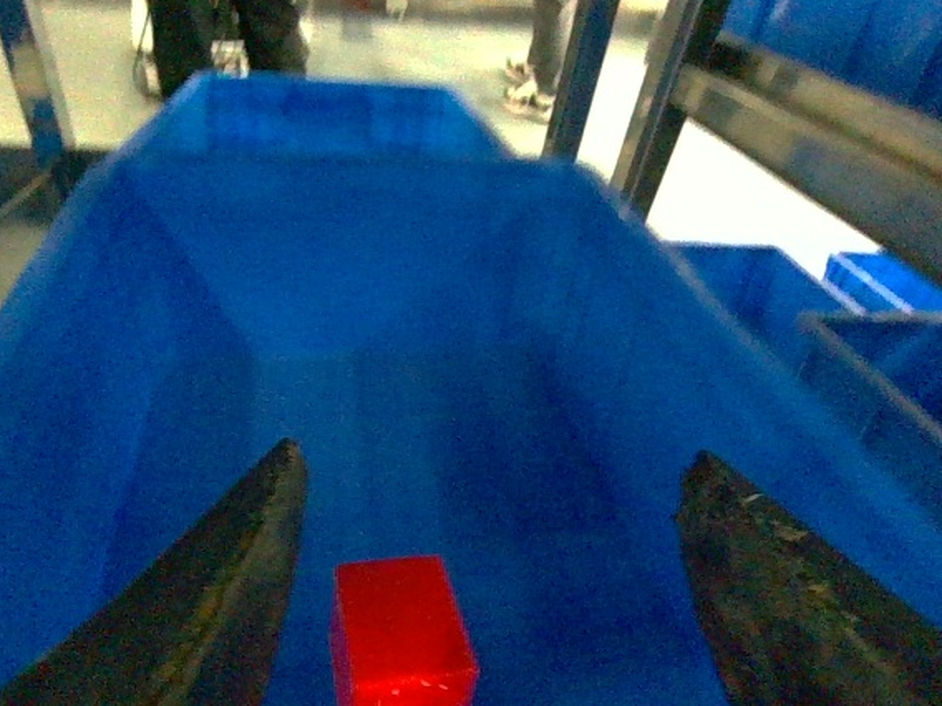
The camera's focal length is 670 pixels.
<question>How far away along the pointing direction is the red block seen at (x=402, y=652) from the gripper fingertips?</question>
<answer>24mm</answer>
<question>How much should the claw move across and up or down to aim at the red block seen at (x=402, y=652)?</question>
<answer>14mm left, then 81mm down</answer>
